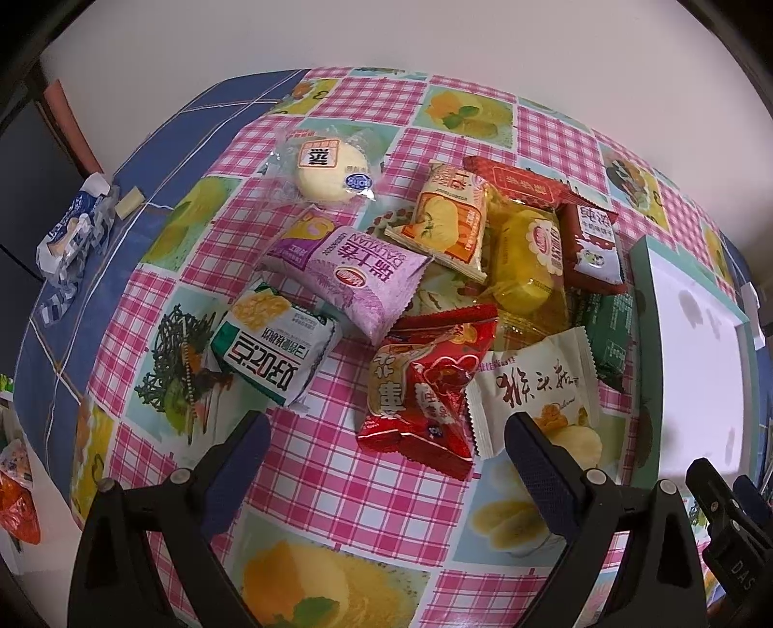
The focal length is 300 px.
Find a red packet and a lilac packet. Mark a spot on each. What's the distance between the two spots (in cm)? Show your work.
Red packet: at (422, 369), depth ≈ 12.2 cm
Lilac packet: at (368, 278), depth ≈ 15.9 cm
Difference in the image plane ≈ 5.1 cm
Depth difference = 15.9 - 12.2 = 3.7 cm
Distance = sqrt(difference in the image plane^2 + depth difference^2) = sqrt(5.1^2 + 3.7^2) = 6.3 cm
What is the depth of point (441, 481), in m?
0.15
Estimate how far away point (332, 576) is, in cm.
12.8
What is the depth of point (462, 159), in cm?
24.9
